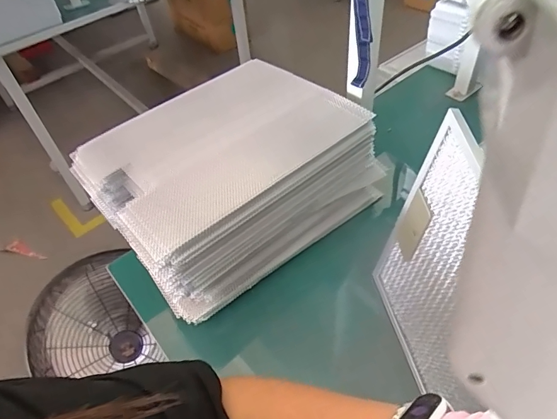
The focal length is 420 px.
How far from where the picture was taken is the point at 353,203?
64.2 cm

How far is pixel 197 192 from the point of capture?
2.030ft

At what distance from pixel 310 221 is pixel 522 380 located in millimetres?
486

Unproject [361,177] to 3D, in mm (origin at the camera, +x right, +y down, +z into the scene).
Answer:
(124, -48, 619)

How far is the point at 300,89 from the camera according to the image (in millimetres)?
612

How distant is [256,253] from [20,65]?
7.012ft

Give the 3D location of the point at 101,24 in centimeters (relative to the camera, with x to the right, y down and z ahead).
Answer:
(-101.0, -105.0, 236.5)

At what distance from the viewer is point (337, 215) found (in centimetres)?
63.3

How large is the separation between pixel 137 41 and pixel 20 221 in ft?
4.224

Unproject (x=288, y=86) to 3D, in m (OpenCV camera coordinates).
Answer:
(0.015, -0.182, 0.617)

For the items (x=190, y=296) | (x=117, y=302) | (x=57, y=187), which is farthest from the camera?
(x=57, y=187)

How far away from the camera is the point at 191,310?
0.545 m

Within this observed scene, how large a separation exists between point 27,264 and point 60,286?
25.82 inches

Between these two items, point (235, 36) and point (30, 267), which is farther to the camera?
point (235, 36)

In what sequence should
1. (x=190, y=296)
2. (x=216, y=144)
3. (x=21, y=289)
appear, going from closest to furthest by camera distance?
(x=190, y=296)
(x=216, y=144)
(x=21, y=289)

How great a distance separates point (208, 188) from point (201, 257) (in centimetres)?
16.0

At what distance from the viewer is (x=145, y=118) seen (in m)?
0.638

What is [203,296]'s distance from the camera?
0.539 m

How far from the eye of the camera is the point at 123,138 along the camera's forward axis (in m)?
0.649

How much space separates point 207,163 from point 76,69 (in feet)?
6.929

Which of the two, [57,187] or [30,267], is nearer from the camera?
[30,267]

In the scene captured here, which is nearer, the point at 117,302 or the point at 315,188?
the point at 315,188

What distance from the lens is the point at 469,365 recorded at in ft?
0.400
